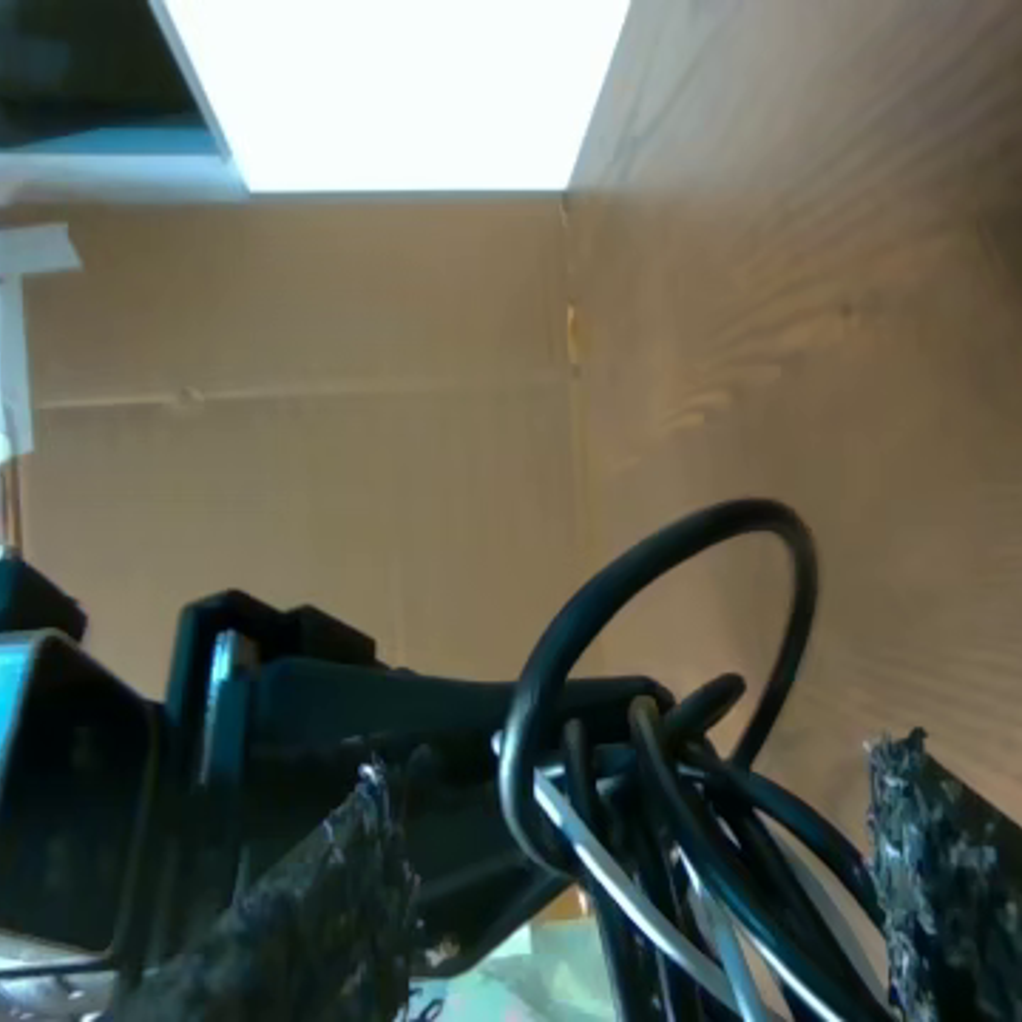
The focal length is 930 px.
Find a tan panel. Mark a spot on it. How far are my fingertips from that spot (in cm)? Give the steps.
Where the fingertips would meet: pixel (603, 845), depth: about 9.5 cm
Tan panel: pixel (305, 373), depth: about 98.7 cm
Forward = object depth - fingertip depth = 98.7 - 9.5 = 89.2 cm
Right of the fingertips: about -32.1 cm
Down from the fingertips: about -17.8 cm
Straight-line distance = sqrt(forward^2 + right^2 + down^2) = sqrt(89.2^2 + (-32.1)^2 + (-17.8)^2) = 96.5 cm
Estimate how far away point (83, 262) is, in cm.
95.3
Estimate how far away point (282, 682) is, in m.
0.18
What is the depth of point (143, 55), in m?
0.98
